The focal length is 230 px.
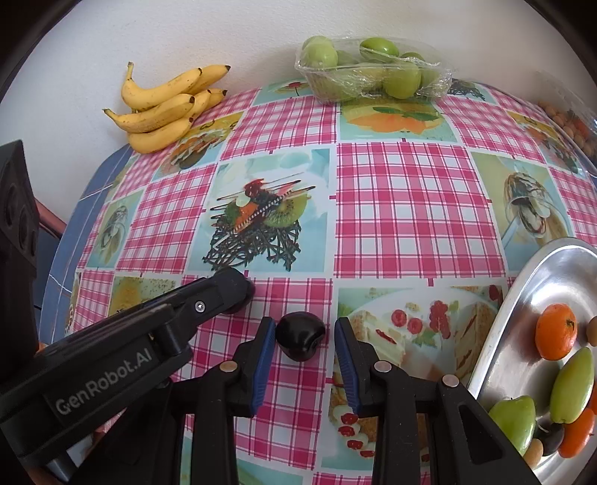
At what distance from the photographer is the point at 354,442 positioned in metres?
0.100

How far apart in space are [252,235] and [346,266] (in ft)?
0.245

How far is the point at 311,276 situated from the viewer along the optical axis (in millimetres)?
146

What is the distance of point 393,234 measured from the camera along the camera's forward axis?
5.65 inches

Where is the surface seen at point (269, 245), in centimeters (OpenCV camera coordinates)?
(-2.4, -1.3, 16.4)

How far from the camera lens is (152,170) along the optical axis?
0.876ft

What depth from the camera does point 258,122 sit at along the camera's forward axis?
0.237 metres

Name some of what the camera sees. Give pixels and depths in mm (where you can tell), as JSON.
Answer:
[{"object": "checked desk", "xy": [403, 208], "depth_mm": 148}, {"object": "dark plum", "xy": [300, 335], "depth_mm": 113}, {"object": "steel tray", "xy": [522, 298]}]

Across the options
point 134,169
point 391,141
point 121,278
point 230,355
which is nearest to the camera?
point 230,355

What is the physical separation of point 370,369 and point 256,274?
103 mm

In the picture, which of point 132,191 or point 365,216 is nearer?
point 365,216

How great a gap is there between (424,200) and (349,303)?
3.66 inches

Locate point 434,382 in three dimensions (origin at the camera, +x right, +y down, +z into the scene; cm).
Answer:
(5.1, 4.7, 6.9)

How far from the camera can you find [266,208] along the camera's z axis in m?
0.177

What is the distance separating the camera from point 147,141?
0.276m

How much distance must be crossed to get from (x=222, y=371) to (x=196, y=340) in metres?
0.092

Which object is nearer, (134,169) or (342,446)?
(342,446)

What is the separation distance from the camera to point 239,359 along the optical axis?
84 mm
